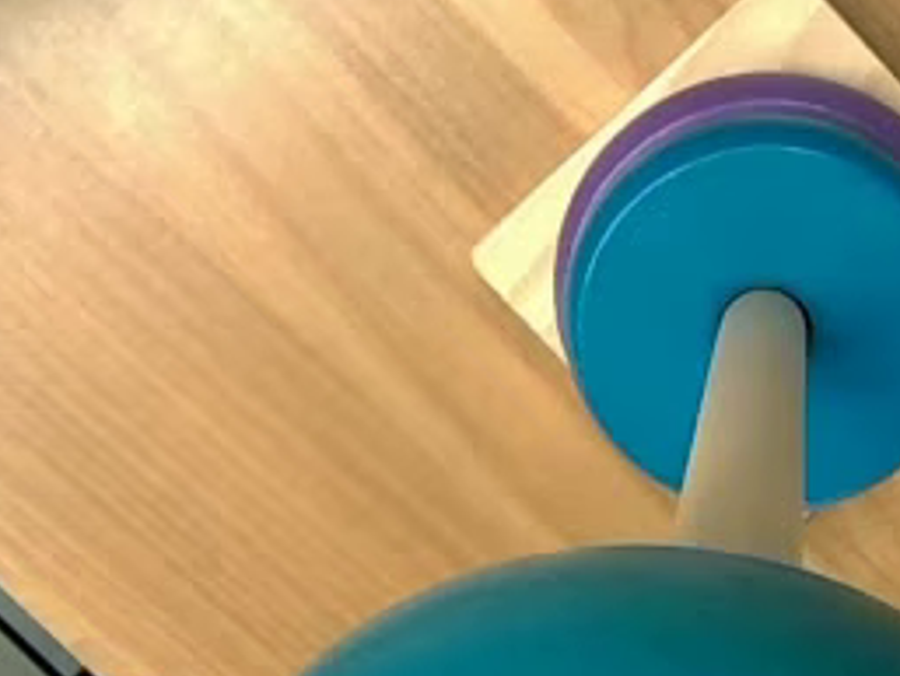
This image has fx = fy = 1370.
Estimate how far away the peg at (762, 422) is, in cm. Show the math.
Actual size ≈ 1.4 cm
Opposite edges: (697, 410), (803, 431)
Size in the image = √((803 − 697)² + (431 − 410)²) = 108 px
Depth = focal length × actual size / size in the image = 1370 × 1.4 / 108 = 17.8 cm
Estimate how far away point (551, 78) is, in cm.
27.4
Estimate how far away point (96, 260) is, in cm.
29.2
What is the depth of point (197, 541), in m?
0.307
